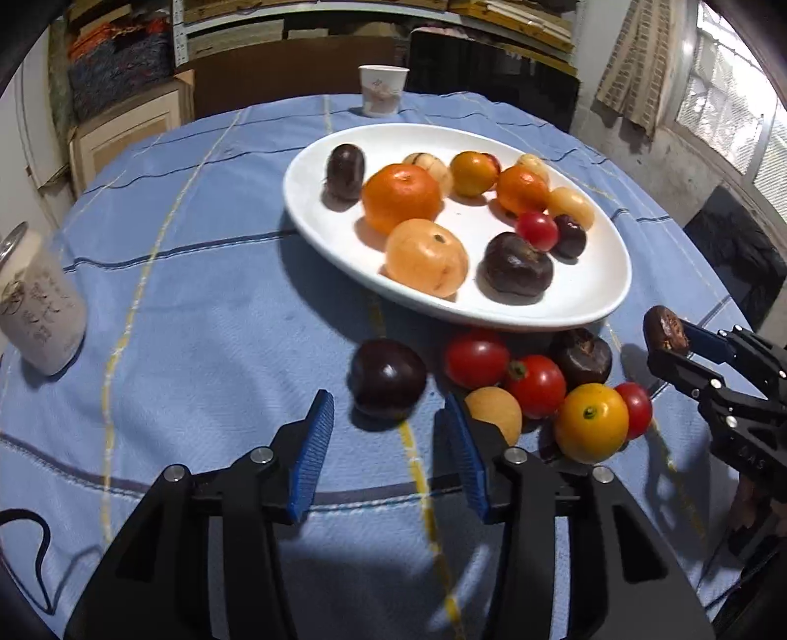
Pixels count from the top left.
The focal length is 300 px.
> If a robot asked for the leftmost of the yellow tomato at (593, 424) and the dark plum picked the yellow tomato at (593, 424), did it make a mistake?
Yes.
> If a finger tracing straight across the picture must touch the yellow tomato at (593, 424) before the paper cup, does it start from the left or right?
Right.
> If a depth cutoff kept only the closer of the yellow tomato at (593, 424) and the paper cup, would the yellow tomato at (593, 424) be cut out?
No.
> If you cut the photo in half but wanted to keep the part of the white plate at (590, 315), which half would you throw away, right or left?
Left.
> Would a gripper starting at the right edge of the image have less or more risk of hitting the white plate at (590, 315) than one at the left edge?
More.
